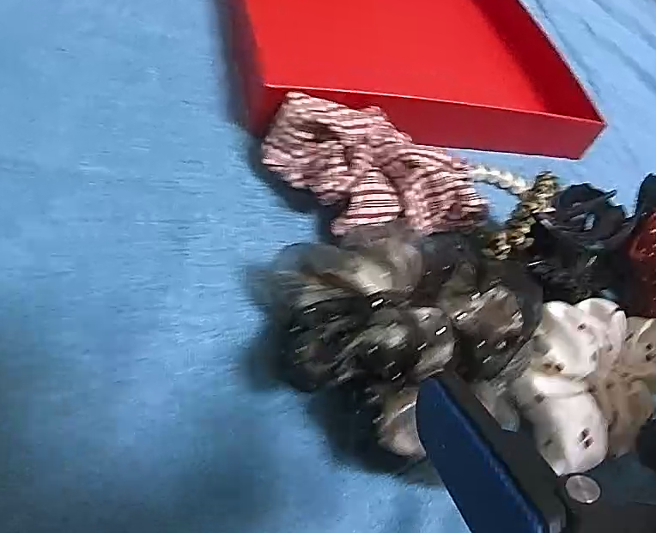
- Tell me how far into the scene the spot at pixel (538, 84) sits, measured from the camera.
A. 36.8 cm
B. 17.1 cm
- A
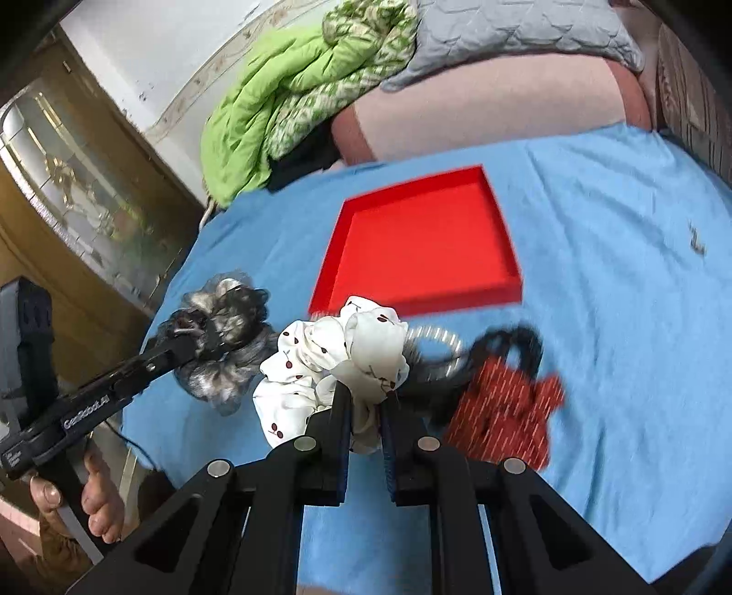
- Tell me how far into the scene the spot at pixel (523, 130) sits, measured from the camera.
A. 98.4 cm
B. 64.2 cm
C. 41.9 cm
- C
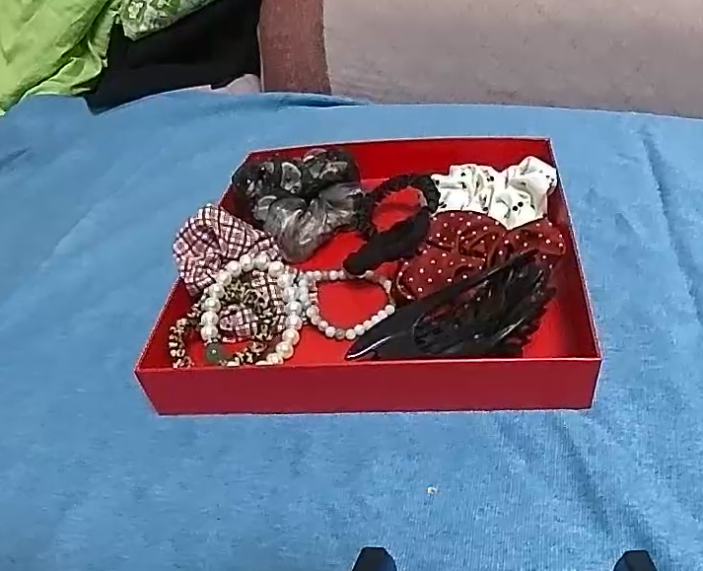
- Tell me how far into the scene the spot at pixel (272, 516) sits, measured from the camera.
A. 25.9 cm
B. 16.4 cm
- A
